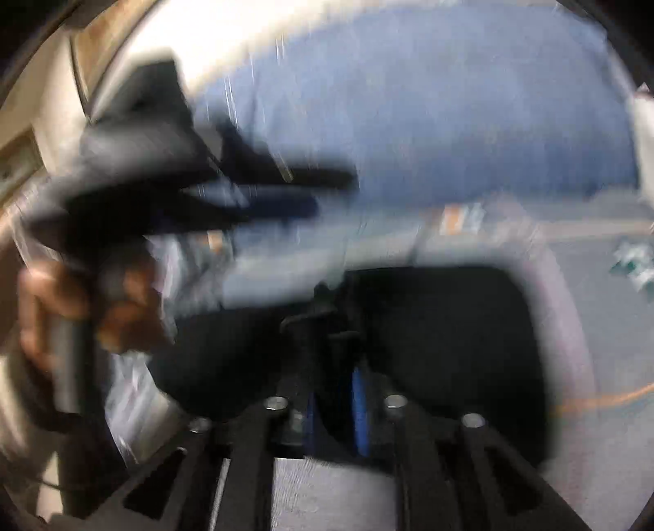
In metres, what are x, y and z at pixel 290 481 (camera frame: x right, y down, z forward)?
(-0.026, 0.133, 0.134)

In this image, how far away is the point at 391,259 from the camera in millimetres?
273

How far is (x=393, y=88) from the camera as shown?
0.311 m

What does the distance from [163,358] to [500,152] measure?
1.905 feet

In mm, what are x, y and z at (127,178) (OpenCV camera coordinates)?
(-76, -41, 66)

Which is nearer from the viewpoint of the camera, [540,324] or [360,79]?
[540,324]

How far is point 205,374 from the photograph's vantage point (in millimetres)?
222

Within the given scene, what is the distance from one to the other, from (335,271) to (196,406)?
0.708ft

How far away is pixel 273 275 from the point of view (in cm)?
36.2

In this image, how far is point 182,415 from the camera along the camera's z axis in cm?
21.1

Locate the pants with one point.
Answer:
[449,339]

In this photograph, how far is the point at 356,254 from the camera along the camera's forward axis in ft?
1.020

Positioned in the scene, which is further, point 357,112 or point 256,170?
point 357,112

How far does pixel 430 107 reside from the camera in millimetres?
304

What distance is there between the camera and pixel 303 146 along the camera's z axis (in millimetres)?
410

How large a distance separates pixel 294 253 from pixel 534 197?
39.9 centimetres

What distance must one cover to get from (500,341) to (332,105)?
0.433m

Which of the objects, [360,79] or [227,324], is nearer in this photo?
[227,324]
